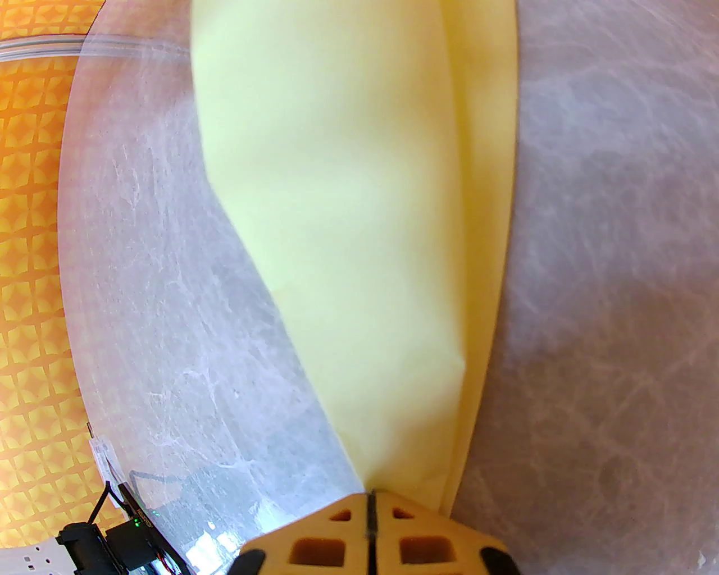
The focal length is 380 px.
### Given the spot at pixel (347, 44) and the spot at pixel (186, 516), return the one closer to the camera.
spot at pixel (347, 44)

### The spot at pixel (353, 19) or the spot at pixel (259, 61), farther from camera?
spot at pixel (259, 61)

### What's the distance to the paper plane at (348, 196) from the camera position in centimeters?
7.6

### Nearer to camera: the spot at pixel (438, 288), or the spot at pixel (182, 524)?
spot at pixel (438, 288)

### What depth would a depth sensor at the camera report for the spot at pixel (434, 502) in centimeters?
7.9

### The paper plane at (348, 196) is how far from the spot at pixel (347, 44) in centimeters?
3.6

